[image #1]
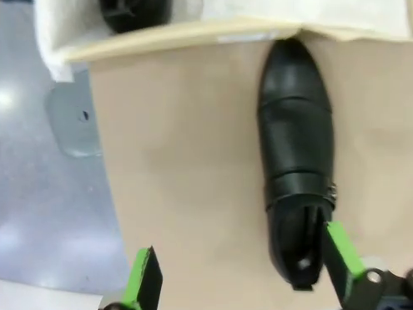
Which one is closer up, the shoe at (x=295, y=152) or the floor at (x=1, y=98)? the shoe
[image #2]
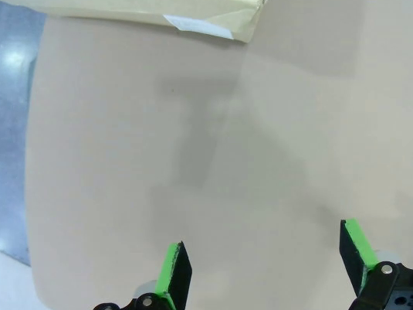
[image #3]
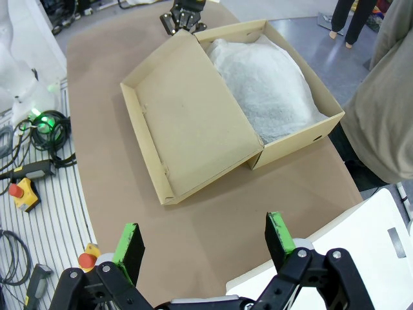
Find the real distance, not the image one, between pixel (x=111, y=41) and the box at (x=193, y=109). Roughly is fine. 0.5 m
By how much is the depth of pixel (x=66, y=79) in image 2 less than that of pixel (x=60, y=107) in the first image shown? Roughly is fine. 0.6 m
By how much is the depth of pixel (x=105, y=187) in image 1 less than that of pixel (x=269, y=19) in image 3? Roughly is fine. 0.7 m
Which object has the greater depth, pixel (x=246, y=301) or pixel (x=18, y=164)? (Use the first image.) pixel (x=18, y=164)
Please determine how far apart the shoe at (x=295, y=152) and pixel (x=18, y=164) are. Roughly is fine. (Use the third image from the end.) 1.6 m
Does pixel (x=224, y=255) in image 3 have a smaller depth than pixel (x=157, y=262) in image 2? no
